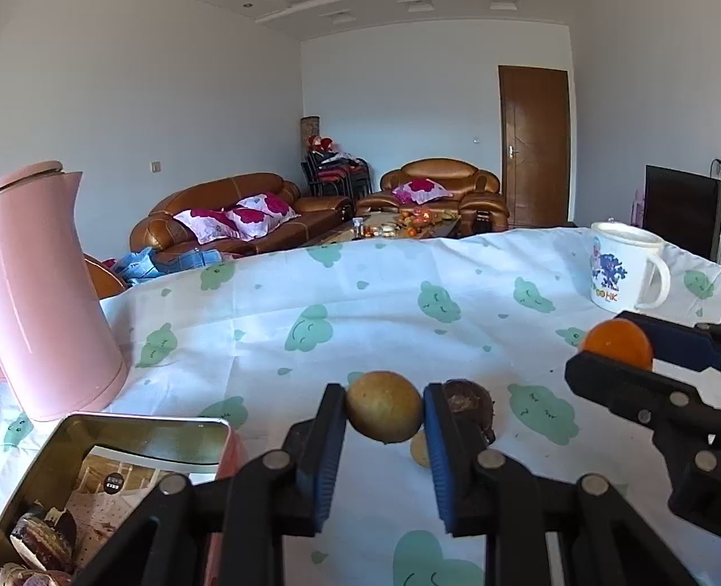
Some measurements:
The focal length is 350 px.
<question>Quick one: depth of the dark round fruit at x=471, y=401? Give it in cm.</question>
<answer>About 20.2 cm from the camera.</answer>
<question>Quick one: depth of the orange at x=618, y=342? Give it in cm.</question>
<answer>About 10.4 cm from the camera.</answer>
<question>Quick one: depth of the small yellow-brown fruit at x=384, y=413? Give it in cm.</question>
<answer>About 10.3 cm from the camera.</answer>
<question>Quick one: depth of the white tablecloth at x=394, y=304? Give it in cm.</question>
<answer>About 37.9 cm from the camera.</answer>
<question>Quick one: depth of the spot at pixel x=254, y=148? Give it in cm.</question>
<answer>About 345.7 cm from the camera.</answer>
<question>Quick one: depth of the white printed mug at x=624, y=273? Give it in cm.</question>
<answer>About 30.9 cm from the camera.</answer>
